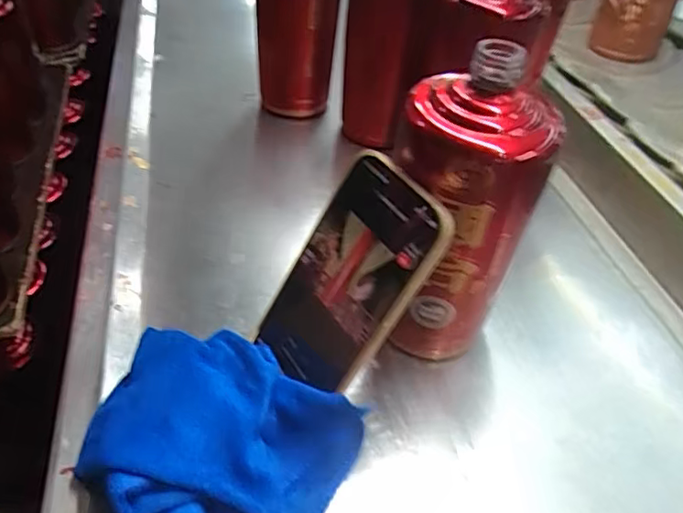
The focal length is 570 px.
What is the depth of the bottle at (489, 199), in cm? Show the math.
Opposite edges: (519, 44), (397, 348)
Physical size parallel to the image plane ≈ 19.3 cm
Apparent size = √((519 − 397)² + (348 − 44)²) = 328 px
Depth = focal length × physical size / apparent size = 570 × 19.3 / 328 = 33.5 cm
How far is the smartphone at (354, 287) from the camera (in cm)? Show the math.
Opposite edges: (412, 179), (290, 377)
Physical size parallel to the image plane ≈ 13.0 cm
Apparent size = √((412 − 290)² + (377 − 179)²) = 233 px
Depth = focal length × physical size / apparent size = 570 × 13.0 / 233 = 31.8 cm
